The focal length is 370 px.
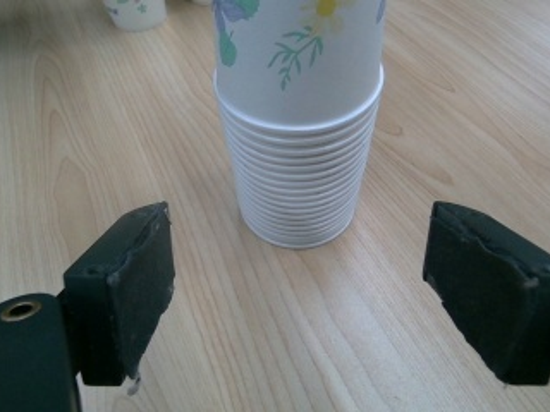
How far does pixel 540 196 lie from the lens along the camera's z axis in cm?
23.1

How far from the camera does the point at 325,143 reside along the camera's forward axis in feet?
0.497

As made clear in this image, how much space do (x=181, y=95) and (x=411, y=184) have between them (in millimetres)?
190

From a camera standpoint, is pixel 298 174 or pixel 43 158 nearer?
pixel 298 174

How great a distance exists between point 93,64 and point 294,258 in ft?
0.858

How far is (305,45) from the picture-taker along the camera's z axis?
4.66 inches

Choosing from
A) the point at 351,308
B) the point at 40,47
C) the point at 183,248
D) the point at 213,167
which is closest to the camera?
the point at 351,308

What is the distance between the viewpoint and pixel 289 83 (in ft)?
0.423

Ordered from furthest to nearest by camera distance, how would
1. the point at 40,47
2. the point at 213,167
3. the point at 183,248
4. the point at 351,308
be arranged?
the point at 40,47 → the point at 213,167 → the point at 183,248 → the point at 351,308

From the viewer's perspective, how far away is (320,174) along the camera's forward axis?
0.548 feet

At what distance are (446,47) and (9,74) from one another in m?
0.386

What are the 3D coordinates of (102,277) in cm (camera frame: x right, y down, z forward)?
(-3.0, 1.2, 6.5)

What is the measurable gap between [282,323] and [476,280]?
0.430 ft

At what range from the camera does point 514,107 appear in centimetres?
27.6

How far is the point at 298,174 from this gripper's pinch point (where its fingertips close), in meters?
0.057

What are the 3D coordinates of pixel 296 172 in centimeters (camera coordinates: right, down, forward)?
(0.9, -1.5, 16.5)

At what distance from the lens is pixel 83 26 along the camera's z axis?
1.209ft

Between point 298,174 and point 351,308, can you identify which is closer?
point 298,174

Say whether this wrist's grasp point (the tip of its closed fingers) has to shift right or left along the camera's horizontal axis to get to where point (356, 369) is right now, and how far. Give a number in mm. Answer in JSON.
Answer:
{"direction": "right", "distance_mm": 32}

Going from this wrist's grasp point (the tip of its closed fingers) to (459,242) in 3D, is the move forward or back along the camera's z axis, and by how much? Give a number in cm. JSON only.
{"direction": "back", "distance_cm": 3.1}

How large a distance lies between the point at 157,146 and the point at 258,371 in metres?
0.171

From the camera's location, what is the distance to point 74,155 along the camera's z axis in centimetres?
26.9

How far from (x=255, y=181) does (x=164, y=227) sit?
0.298 ft

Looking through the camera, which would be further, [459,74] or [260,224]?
[459,74]

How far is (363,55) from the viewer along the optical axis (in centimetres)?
12.8

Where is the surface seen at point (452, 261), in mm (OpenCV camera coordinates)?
(40, 13, 85)

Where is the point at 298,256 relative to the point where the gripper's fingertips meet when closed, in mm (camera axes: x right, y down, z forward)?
(6, 23, 103)
